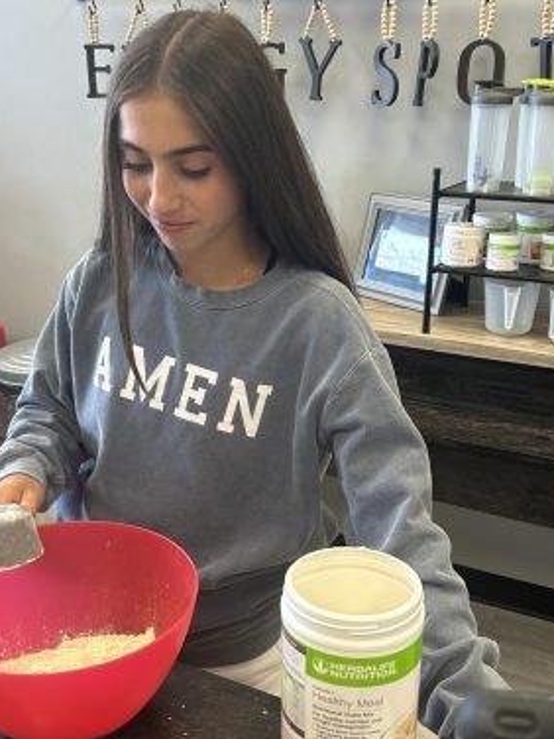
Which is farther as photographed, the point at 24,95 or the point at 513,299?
the point at 24,95

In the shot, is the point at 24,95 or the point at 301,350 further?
the point at 24,95

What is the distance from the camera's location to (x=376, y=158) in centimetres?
215

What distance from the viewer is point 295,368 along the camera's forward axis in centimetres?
101

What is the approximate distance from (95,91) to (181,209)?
63.2 inches

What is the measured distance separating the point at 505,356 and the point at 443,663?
1204 millimetres

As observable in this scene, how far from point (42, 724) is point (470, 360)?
56.2 inches

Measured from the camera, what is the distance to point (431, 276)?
6.24ft

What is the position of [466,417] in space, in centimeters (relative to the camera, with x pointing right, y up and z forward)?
(41, -11, 191)

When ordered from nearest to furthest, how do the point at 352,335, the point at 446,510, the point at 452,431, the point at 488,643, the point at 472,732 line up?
the point at 472,732 → the point at 488,643 → the point at 352,335 → the point at 452,431 → the point at 446,510

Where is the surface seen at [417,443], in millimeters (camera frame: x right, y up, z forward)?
(148, -78, 919)

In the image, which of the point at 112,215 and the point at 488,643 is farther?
the point at 112,215

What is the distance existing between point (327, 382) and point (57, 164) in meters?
1.94

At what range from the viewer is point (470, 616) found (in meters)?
0.77

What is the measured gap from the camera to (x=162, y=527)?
1.06 metres

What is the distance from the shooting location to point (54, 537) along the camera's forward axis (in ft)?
3.03

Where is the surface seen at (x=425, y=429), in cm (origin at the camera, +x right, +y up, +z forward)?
(32, -13, 187)

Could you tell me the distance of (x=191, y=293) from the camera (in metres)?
1.07

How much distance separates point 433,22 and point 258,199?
120 cm

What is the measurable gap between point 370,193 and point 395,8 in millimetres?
423

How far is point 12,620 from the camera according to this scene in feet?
2.97

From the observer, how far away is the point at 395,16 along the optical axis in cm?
202

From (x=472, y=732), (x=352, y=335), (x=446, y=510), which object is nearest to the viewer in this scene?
(x=472, y=732)
